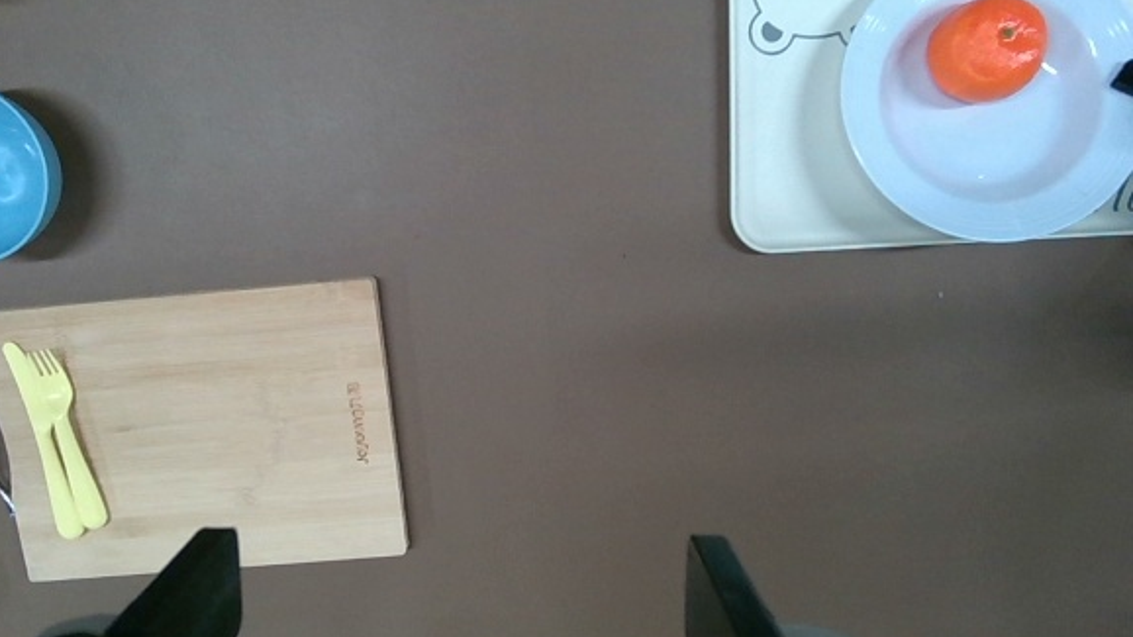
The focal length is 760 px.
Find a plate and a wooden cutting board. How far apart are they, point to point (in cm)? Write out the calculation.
Plate: pixel (1008, 169), depth ≈ 60.1 cm
Wooden cutting board: pixel (234, 408), depth ≈ 62.4 cm
Difference across the image ≈ 65.4 cm
Depth difference = 62.4 − 60.1 = 2.3 cm
Total distance = √(difference across the image² + depth difference²) = √(65.4² + 2.3²) = 65.4 cm
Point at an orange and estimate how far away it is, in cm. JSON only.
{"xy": [986, 48], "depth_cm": 53.1}
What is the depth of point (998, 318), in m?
0.622
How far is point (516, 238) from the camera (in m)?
0.615
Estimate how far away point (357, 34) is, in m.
0.587
